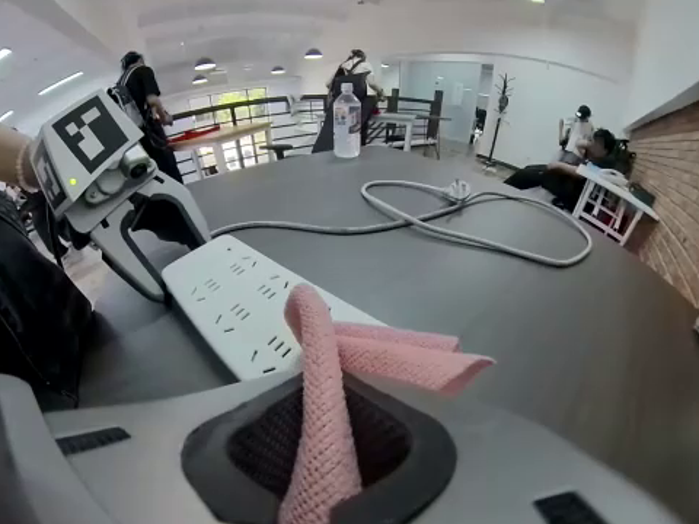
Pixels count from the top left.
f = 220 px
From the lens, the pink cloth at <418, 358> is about 11.1 cm away.
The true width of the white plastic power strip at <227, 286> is 8.3 cm.
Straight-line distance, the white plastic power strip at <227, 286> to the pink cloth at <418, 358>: 15.2 cm.
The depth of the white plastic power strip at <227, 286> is 17.5 cm.
